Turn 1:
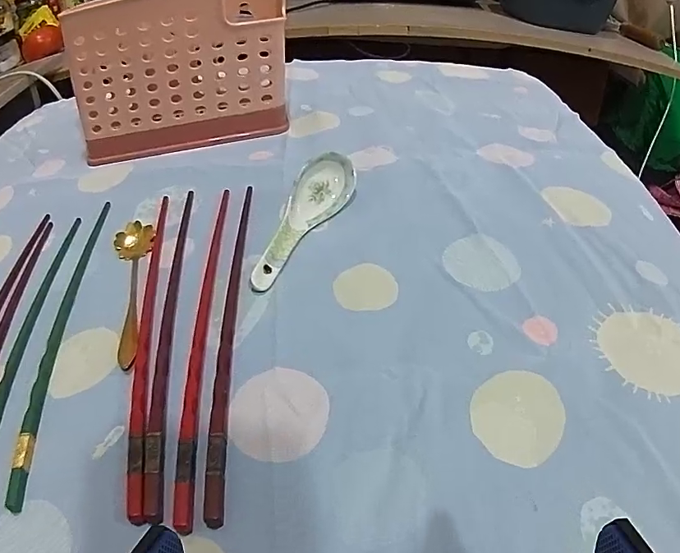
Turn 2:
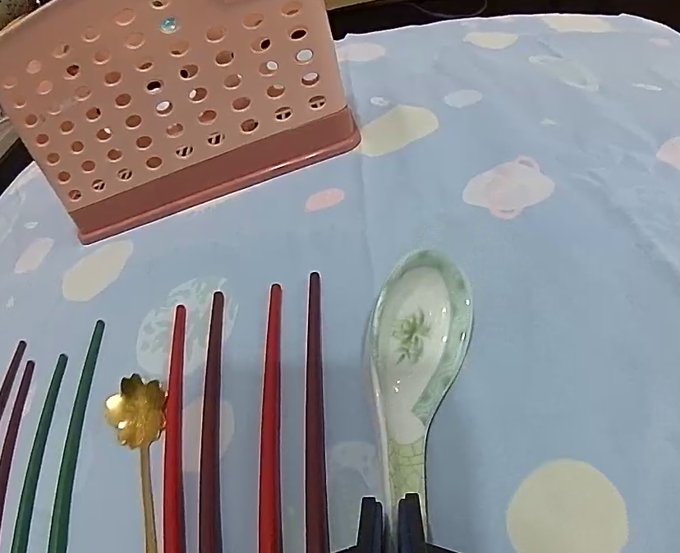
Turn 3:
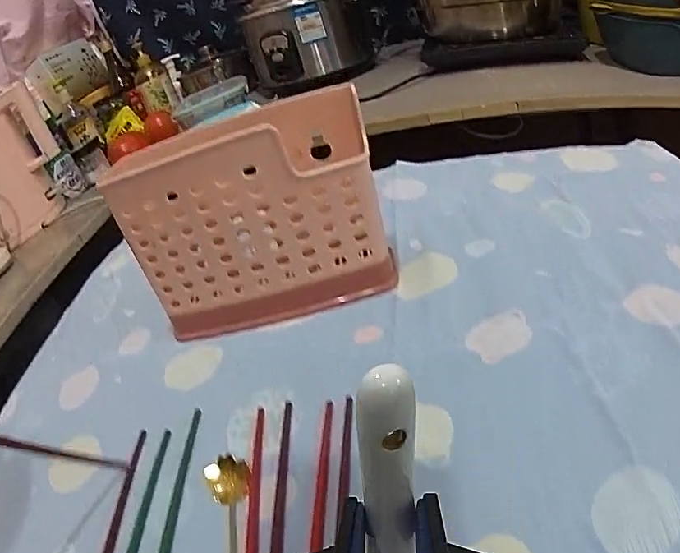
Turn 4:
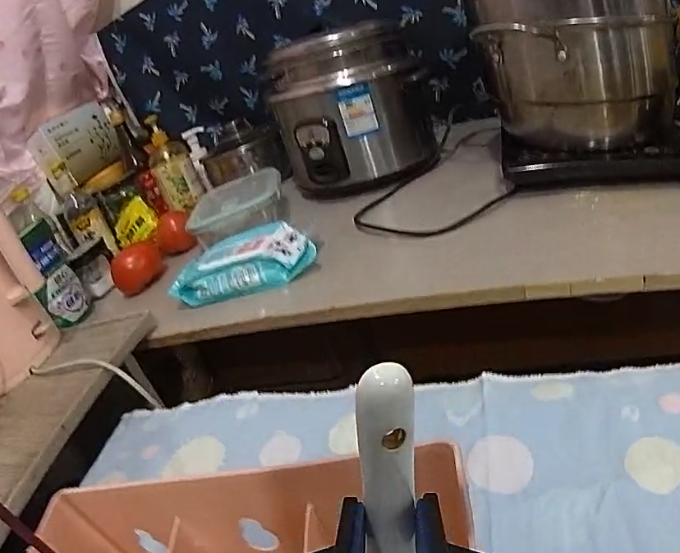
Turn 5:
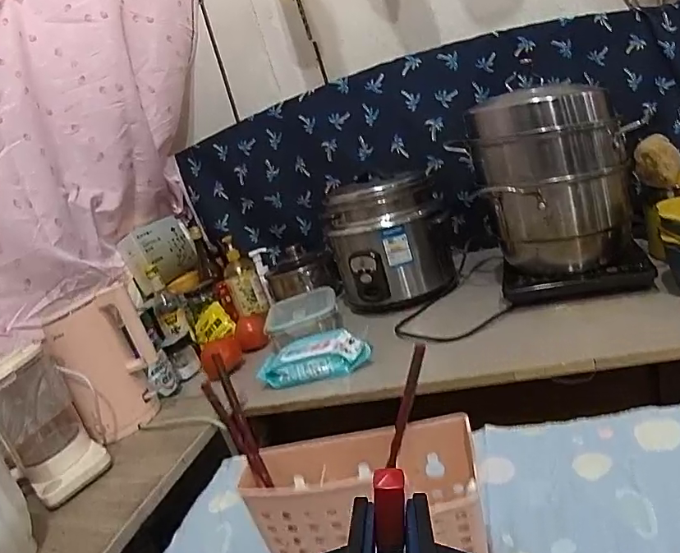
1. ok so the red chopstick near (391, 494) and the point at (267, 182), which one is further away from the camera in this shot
The point at (267, 182)
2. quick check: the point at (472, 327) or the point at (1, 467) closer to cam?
The point at (1, 467)
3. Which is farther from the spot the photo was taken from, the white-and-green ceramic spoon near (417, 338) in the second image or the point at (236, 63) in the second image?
The point at (236, 63) in the second image
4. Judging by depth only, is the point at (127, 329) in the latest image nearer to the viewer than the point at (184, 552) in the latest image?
No
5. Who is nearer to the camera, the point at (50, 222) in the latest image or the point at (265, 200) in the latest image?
The point at (50, 222) in the latest image
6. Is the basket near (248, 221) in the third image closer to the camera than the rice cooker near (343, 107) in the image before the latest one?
Yes
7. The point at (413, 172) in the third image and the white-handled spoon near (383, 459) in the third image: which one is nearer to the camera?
The white-handled spoon near (383, 459) in the third image
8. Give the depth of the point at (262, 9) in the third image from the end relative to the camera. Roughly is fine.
35 inches
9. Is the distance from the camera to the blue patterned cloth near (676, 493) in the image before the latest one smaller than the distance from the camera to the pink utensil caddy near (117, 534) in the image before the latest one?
No
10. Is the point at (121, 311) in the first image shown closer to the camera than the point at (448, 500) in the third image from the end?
No
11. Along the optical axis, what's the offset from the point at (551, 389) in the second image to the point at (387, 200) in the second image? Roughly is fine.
4 inches
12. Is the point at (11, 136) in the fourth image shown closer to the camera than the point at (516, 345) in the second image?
No
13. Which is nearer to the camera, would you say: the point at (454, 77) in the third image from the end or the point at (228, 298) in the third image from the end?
The point at (228, 298) in the third image from the end
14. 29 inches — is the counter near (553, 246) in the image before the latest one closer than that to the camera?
Yes
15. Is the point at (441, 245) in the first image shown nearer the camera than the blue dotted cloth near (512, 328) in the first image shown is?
No
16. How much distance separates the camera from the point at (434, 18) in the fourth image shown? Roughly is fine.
35 inches
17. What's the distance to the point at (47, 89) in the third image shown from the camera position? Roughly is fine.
42 inches
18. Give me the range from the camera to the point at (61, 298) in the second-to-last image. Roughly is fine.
29 inches
